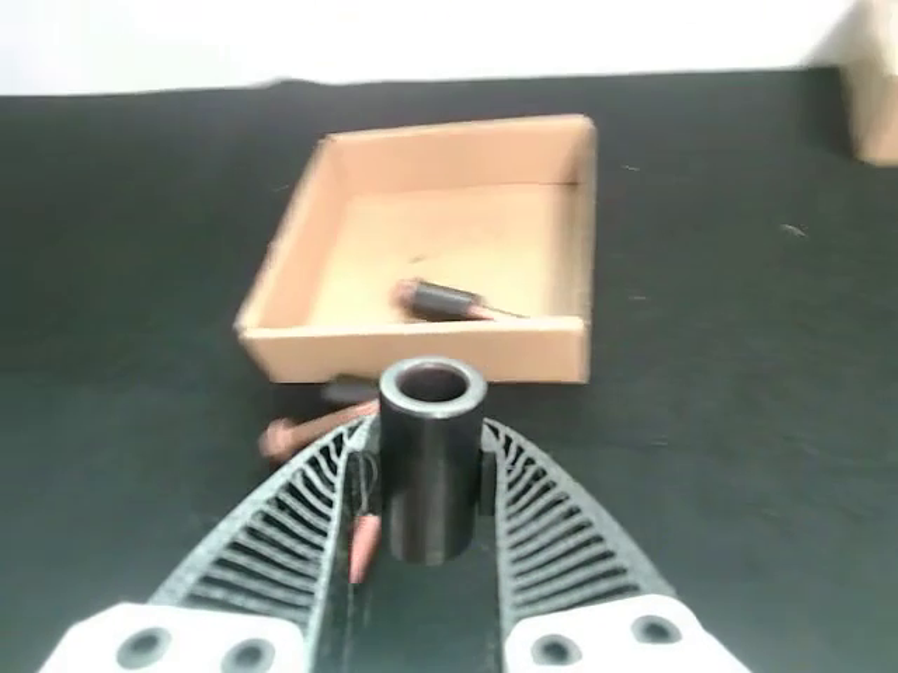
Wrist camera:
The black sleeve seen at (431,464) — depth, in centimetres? about 11.5 centimetres
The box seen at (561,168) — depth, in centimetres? about 37.7 centimetres
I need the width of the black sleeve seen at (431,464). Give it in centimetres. about 1.9 centimetres
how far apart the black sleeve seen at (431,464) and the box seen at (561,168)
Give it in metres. about 0.296 metres
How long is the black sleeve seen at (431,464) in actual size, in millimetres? about 41 millimetres
